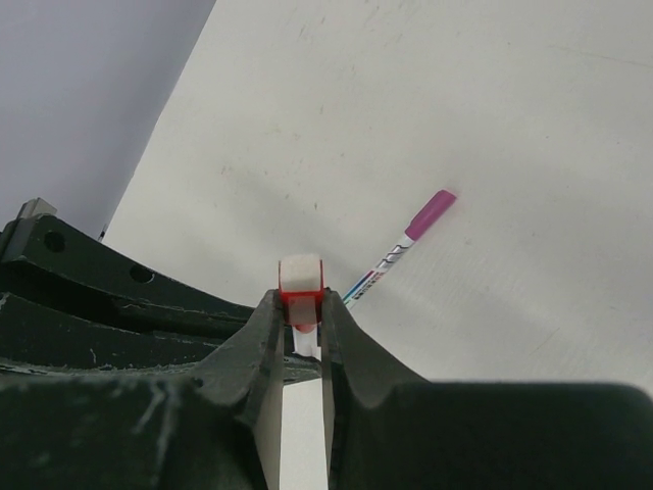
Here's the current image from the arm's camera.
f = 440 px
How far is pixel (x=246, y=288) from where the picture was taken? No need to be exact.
405 millimetres
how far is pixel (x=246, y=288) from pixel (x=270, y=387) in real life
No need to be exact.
327 millimetres
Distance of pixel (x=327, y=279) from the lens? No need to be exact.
358 millimetres
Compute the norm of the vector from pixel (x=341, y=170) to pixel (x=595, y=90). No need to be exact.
183 millimetres
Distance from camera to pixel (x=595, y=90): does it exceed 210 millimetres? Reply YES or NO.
YES
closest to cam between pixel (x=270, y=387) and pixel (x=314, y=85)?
Pixel (x=270, y=387)
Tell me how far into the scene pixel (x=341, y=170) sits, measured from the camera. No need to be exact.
371 millimetres
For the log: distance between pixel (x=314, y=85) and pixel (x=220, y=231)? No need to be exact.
167 millimetres
